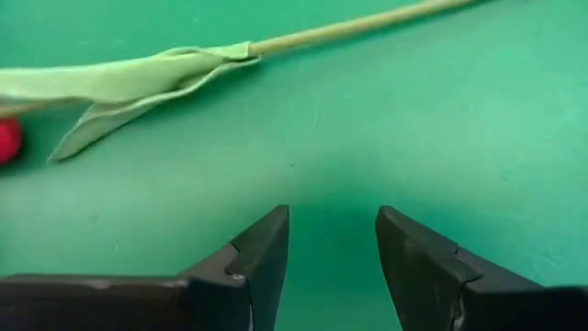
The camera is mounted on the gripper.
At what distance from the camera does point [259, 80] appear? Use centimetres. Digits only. 11.9
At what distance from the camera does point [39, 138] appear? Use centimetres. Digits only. 12.3
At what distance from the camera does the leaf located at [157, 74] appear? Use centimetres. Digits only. 11.5
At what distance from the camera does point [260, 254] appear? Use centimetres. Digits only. 6.9
